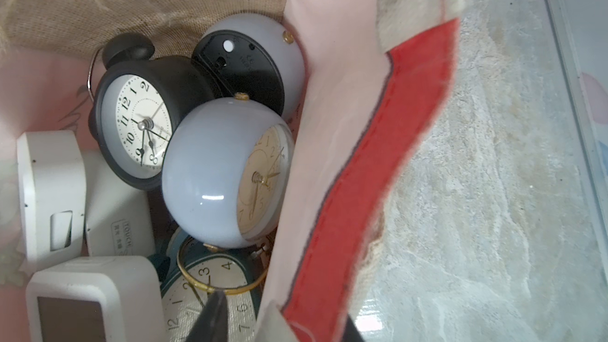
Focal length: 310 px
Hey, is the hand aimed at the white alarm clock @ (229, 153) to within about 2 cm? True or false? false
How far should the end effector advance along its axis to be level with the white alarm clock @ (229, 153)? It's 85 mm.
